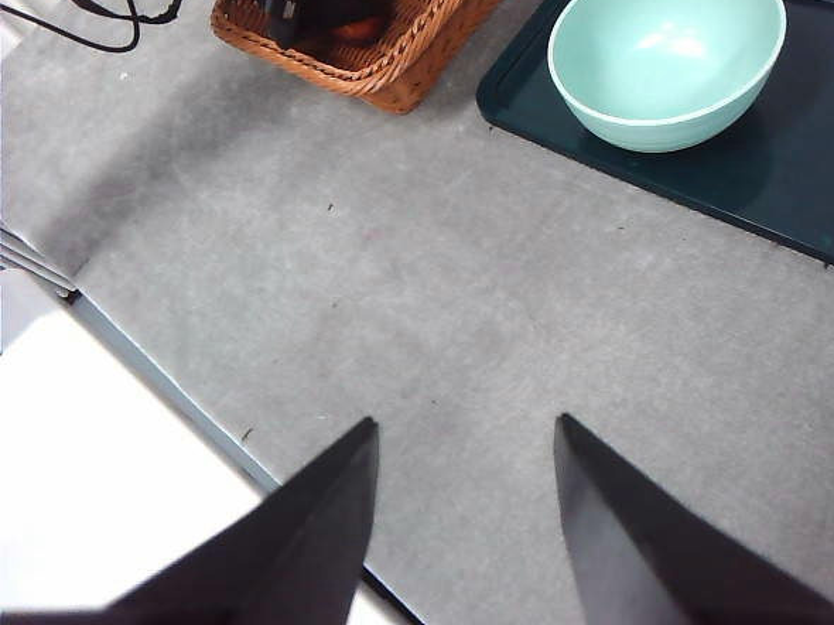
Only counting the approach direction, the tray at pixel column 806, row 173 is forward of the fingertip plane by 23.1 cm.
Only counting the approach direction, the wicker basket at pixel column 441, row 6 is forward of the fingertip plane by 33.1 cm.
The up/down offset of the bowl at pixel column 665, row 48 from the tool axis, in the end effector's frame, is 6.5 cm up.
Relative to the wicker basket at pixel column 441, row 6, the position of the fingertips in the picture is lower.
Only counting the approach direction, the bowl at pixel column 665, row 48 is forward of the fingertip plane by 31.0 cm.
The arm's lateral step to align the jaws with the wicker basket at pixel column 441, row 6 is 1.4 cm to the left.
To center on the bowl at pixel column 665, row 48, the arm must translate right.
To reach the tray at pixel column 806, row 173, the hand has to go right.
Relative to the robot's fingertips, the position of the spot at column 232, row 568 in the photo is lower.
